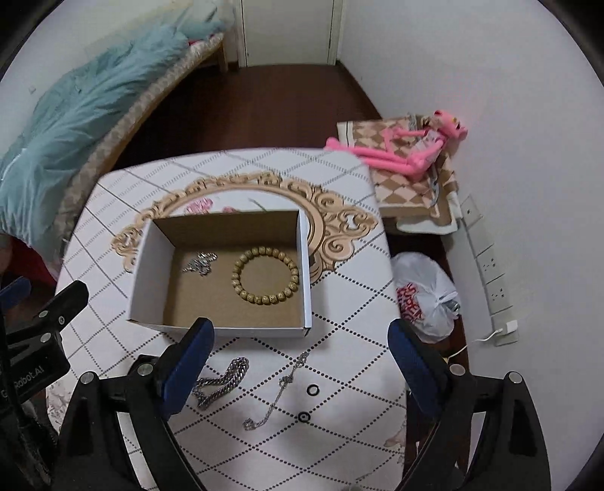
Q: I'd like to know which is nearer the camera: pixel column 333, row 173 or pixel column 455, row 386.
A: Pixel column 455, row 386.
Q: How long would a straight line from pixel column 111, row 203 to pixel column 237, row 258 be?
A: Approximately 30.2 centimetres.
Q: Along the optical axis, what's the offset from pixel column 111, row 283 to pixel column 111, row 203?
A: Approximately 6.6 centimetres.
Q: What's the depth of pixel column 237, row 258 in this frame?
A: Approximately 28.4 centimetres.
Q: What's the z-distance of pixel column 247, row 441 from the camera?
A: Approximately 19.0 centimetres.
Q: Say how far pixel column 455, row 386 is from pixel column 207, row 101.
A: Approximately 186.3 centimetres.
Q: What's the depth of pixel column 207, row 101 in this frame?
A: Approximately 131.1 centimetres.
